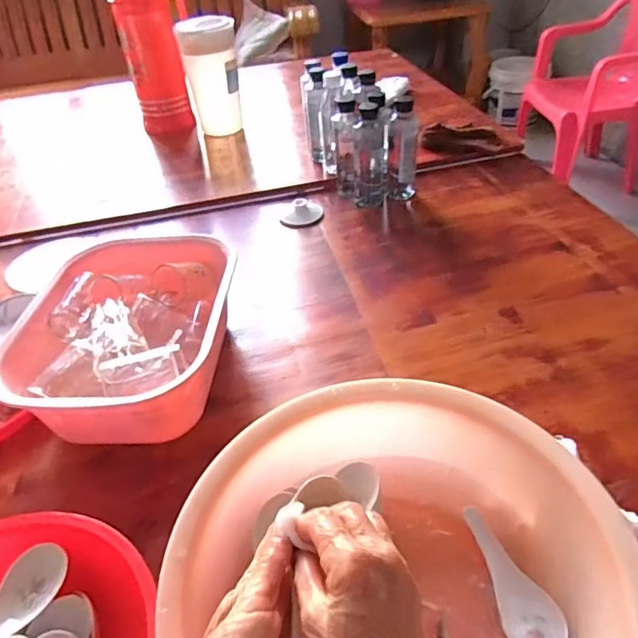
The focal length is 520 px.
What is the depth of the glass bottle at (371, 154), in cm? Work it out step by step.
Edges: (369, 101), (369, 207)
Actual size ≈ 18.7 cm
Size in pixels = 207 − 101 = 106 px
Distance from the camera = focal length × actual size / size in pixels = 520 × 18.7 / 106 = 91.7 cm
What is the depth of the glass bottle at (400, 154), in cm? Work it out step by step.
Edges: (406, 94), (399, 200)
Actual size ≈ 19.2 cm
Size in pixels = √((406 − 399)² + (200 − 94)²) = 106 px
Distance from the camera = focal length × actual size / size in pixels = 520 × 19.2 / 106 = 94.2 cm
